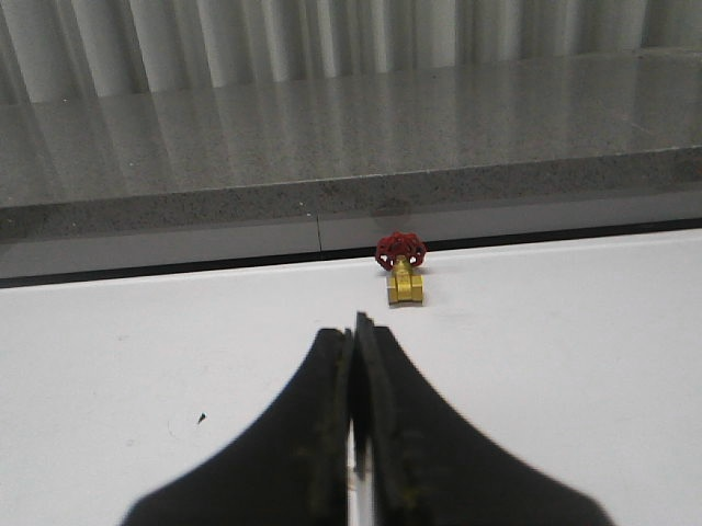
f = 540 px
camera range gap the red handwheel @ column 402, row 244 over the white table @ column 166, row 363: 3.0 in
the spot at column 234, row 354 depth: 18.6 in
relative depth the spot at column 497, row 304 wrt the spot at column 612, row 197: -3.2 in
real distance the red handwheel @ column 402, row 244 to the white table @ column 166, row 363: 9.7 in
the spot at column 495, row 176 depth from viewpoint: 22.3 in
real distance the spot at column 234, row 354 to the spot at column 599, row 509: 17.3 in
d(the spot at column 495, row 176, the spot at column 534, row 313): 6.2 in
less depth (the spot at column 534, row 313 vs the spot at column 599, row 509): The spot at column 599, row 509
